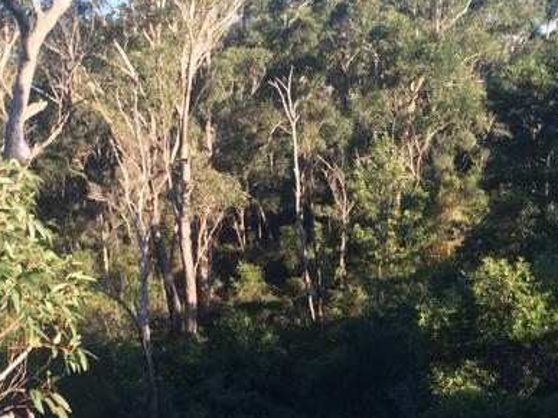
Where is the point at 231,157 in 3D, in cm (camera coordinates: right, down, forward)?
(-134, -144, 2261)

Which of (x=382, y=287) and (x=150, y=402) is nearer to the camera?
(x=150, y=402)

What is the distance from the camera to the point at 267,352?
17.3m

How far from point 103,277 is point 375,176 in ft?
27.7

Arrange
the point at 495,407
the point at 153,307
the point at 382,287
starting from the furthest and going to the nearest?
the point at 153,307, the point at 382,287, the point at 495,407

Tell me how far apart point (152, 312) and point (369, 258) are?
6386 mm

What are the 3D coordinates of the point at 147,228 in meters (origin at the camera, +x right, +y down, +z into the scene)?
(-3.35, 0.50, 20.40)

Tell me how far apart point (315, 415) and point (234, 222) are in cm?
1047

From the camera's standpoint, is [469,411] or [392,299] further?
[392,299]

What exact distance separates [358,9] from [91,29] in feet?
24.9

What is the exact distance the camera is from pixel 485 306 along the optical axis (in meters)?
10.4

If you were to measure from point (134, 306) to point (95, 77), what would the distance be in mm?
6182

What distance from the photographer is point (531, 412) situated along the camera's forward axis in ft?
31.6

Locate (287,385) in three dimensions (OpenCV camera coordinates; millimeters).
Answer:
(178, 3736, 17078)

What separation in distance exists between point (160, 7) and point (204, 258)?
7.24 metres

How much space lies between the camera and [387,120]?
69.1 feet

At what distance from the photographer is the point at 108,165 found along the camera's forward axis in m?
22.8

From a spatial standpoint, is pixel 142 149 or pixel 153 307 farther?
pixel 153 307

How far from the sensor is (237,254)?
2545cm

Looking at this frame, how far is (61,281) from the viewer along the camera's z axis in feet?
14.0

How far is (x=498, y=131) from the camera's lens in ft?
61.5

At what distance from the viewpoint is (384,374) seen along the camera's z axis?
1469cm

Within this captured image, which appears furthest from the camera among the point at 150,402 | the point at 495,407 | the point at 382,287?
the point at 382,287
